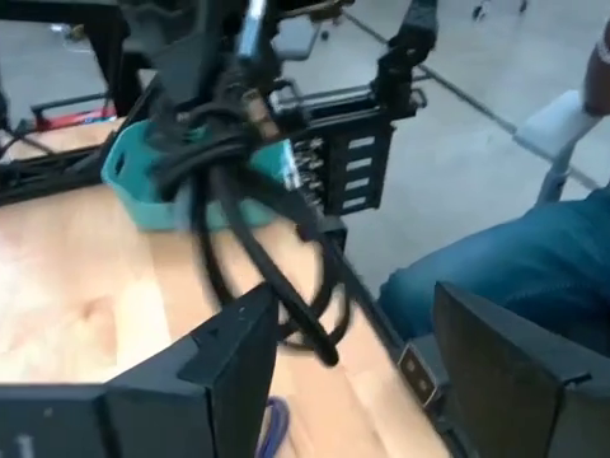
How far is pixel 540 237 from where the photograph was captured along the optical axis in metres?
0.714

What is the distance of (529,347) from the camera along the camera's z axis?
2.64 inches

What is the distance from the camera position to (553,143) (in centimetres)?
77.2

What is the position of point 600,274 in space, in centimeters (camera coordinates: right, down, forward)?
(51.0, 7.8, 68.8)

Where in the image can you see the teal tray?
[149,191]

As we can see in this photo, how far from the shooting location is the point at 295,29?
800mm

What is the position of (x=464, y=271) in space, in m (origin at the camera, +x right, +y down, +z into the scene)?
(0.276, 0.074, 0.702)

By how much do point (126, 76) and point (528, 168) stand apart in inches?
74.49

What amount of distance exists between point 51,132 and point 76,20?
24.4 cm

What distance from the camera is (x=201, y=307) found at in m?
0.424

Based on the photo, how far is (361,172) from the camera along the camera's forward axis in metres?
0.728

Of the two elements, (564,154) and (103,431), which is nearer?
(103,431)

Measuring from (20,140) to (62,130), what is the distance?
0.103 m

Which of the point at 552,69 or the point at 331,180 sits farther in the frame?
the point at 552,69

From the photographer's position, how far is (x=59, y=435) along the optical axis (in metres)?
0.037

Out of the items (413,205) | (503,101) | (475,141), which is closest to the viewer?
(413,205)

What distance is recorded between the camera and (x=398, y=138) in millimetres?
2219

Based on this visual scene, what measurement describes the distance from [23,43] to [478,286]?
12.002 ft
